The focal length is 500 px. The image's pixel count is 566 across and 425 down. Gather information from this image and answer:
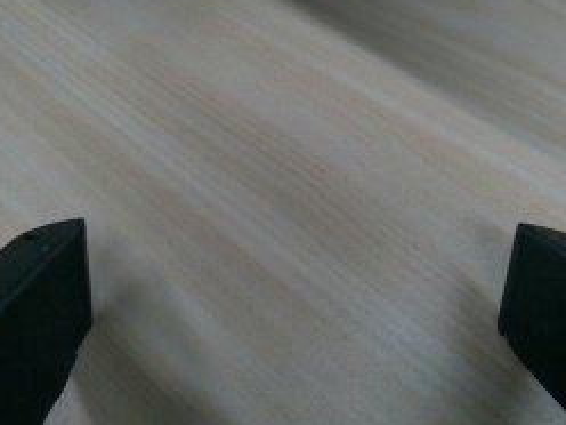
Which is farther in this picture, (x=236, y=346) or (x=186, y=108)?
(x=186, y=108)

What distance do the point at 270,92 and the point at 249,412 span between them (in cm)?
7.9

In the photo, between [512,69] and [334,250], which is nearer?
[334,250]

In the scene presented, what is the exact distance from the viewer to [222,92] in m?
0.130

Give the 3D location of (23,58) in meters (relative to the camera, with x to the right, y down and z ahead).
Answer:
(-0.072, -0.043, 0.132)

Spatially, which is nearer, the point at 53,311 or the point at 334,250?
the point at 53,311

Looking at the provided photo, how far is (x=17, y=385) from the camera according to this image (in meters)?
0.061

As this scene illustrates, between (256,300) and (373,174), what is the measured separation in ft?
0.137

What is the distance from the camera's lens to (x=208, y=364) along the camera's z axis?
0.323ft

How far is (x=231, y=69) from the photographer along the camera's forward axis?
0.134 meters

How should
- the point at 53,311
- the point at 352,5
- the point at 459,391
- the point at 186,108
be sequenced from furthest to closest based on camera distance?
the point at 352,5, the point at 186,108, the point at 459,391, the point at 53,311

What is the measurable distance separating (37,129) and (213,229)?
0.176 ft

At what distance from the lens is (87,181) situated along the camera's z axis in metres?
0.115

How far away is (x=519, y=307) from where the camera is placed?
8.5cm

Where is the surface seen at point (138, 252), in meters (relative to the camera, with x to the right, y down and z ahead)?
(-0.032, 0.009, 0.108)

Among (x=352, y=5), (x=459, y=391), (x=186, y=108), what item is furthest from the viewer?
(x=352, y=5)

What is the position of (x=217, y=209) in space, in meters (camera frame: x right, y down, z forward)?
(-0.015, -0.001, 0.114)

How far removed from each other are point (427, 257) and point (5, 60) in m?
0.122

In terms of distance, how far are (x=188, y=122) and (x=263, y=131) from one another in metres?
0.019

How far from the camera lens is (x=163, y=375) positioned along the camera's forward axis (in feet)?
0.318

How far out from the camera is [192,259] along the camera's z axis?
10.8 cm

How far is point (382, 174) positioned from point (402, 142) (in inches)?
0.45

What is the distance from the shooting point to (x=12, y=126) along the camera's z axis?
12.1 cm
